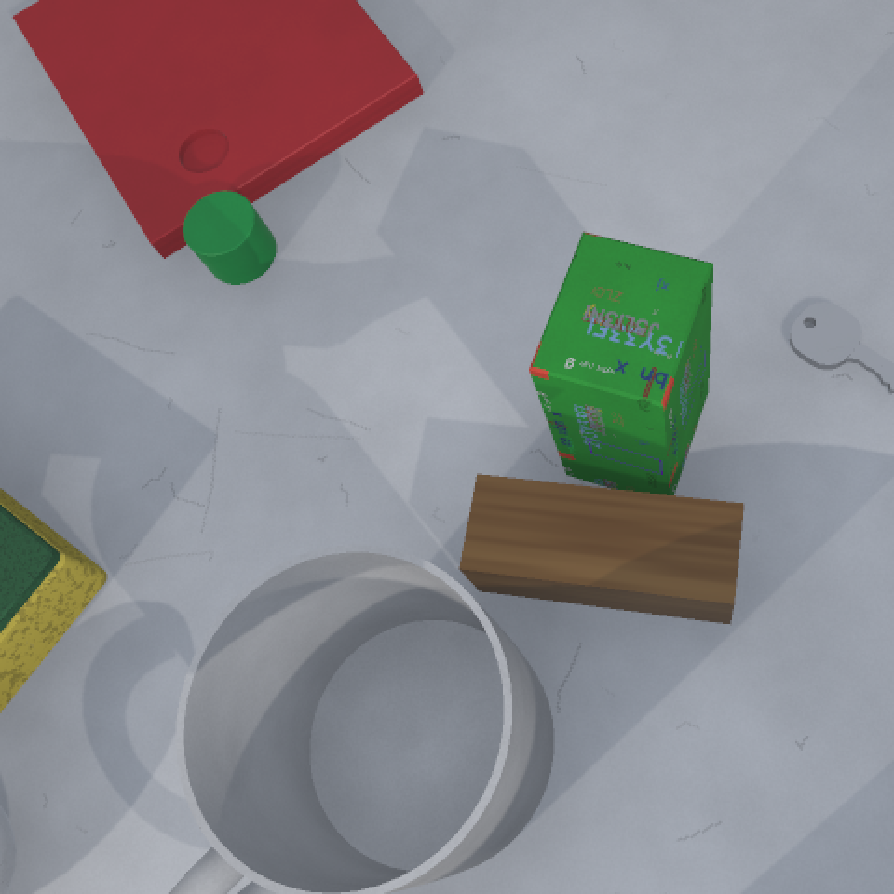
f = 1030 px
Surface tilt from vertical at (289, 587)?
About 0 deg
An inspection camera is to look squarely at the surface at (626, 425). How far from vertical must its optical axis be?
About 90 deg
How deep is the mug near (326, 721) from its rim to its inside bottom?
About 8 centimeters
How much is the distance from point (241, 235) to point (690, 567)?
About 19 centimeters
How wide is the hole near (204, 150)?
About 2 centimeters
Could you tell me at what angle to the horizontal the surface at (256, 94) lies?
About 0 deg
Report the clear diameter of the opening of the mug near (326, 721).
About 7 centimeters
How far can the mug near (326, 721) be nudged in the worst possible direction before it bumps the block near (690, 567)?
About 1 centimeter
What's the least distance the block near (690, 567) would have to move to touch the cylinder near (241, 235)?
About 13 centimeters
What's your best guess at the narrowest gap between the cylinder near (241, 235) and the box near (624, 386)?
About 13 centimeters
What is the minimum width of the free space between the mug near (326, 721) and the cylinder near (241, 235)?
About 14 centimeters
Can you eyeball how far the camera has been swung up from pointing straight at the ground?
About 24 deg
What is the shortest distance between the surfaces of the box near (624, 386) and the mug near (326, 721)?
About 5 centimeters
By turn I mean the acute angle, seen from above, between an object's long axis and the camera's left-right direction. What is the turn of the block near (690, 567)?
About 11 deg
